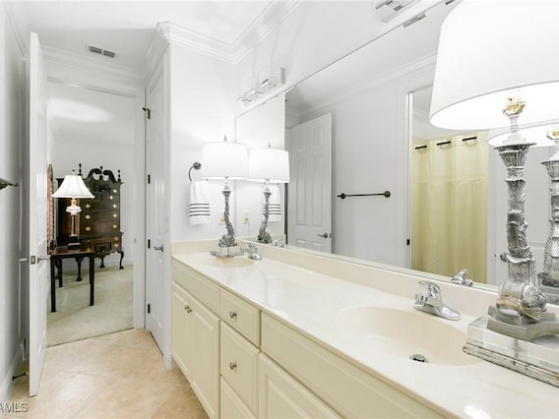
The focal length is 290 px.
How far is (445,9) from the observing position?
3.63 feet

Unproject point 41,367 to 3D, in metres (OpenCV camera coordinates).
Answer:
(-1.70, 1.13, 2.07)

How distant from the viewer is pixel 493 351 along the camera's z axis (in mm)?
699

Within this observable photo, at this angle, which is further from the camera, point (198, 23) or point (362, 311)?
point (198, 23)

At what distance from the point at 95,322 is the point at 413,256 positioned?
3167 mm

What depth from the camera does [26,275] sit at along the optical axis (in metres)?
2.32

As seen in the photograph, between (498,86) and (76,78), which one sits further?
(76,78)

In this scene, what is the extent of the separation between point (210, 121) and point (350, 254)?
1592 millimetres

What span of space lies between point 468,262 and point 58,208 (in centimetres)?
589

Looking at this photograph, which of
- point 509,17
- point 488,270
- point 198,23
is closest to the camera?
point 509,17

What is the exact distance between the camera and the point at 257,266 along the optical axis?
1.85m

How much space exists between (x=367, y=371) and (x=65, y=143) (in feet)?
21.0

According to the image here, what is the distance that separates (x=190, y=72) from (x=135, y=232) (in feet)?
5.28

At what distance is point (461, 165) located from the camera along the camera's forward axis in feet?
3.51

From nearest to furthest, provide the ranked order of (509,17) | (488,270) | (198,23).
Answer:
1. (509,17)
2. (488,270)
3. (198,23)

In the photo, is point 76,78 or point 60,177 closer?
point 76,78

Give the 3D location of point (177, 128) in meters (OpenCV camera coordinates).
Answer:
(-0.78, -0.62, 2.22)

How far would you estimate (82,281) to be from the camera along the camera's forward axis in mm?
4540

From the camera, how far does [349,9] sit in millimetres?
1489

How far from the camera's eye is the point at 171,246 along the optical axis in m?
2.19

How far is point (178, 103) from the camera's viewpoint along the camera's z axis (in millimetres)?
2221

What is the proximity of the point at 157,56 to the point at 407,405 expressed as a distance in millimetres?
2768

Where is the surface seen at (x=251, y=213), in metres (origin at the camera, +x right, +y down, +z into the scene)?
(-0.24, 0.04, 2.45)
